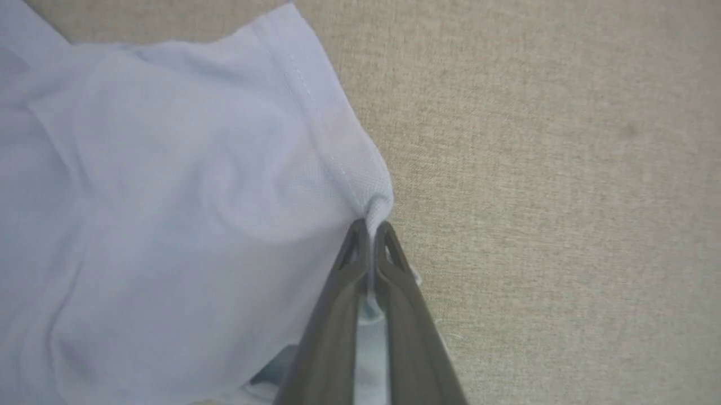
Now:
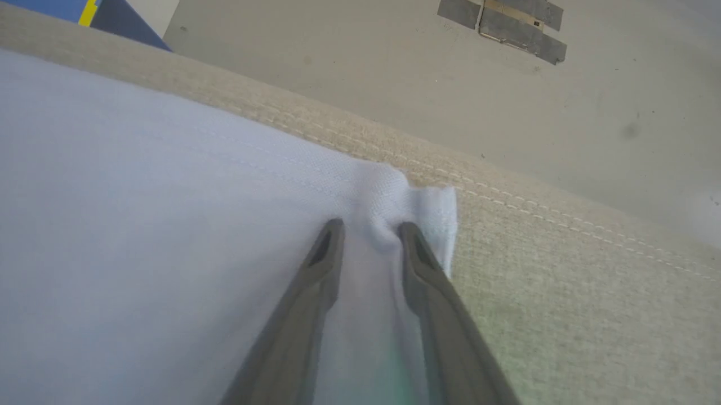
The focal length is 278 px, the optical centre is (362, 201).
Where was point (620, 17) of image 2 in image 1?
out of view
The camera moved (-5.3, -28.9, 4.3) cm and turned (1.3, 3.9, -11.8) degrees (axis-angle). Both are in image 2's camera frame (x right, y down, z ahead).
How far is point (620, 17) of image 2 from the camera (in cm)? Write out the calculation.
Match in image 1: out of view, so can't triangulate
Depth by eye ≈ 51.2 cm
